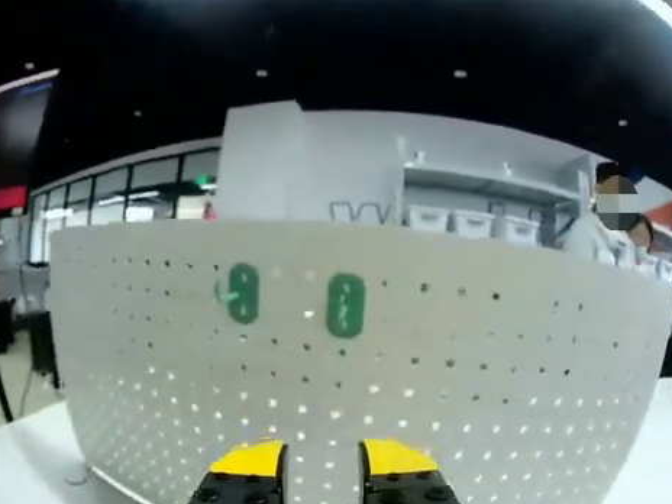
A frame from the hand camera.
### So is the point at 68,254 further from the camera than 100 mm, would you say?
Yep.

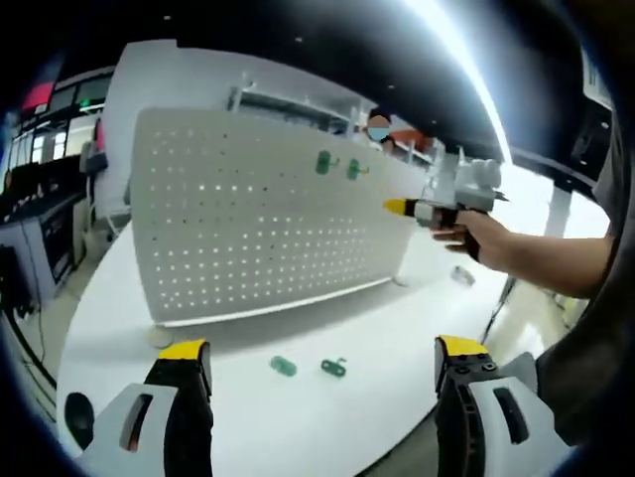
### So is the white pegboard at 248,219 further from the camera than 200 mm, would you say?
Yep.

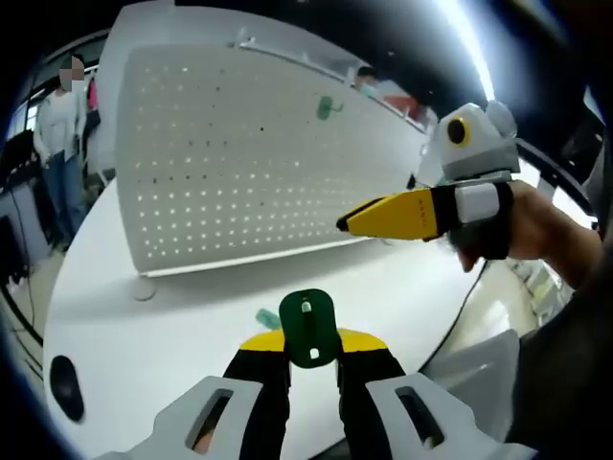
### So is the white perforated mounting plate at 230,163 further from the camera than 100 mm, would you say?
Yep.

